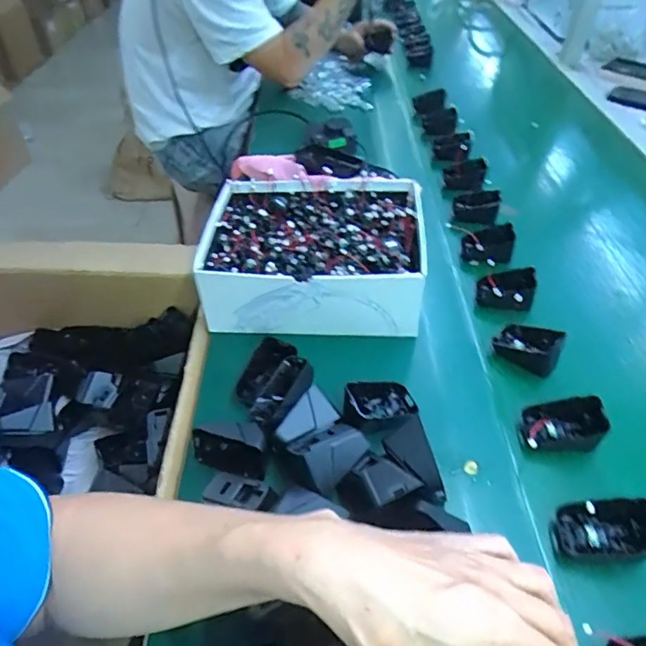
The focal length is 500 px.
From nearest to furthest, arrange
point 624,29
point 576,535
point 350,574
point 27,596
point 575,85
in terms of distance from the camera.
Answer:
1. point 350,574
2. point 27,596
3. point 576,535
4. point 624,29
5. point 575,85

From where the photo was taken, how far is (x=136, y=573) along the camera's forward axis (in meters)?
0.270

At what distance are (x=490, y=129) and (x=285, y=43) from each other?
82.2 centimetres

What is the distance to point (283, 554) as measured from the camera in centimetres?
24.4

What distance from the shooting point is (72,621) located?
297mm

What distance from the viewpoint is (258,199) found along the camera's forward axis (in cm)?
66.7

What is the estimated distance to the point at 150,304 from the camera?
0.684m

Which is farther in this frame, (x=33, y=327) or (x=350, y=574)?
(x=33, y=327)

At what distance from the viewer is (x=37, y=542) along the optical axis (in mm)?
272

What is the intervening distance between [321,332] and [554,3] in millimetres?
1539

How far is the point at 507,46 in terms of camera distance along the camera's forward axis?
176.8 centimetres

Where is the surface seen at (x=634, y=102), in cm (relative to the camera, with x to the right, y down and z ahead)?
(72.2, -51.2, 117.1)

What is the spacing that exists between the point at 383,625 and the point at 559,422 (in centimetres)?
32.6

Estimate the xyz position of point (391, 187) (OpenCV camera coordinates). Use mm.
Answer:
(91, -179, 668)

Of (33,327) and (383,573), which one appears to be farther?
(33,327)

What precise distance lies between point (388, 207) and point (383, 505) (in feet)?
1.318

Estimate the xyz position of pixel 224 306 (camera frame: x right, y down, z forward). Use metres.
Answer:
(-0.109, -0.018, 0.557)

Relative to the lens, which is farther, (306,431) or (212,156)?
(212,156)

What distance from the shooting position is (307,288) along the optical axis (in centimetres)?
51.9

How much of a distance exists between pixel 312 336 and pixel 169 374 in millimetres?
187

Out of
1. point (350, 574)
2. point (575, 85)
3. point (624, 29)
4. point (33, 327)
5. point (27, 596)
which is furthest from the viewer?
point (575, 85)

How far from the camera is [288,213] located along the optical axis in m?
0.654

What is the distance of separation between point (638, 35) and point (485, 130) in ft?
1.699
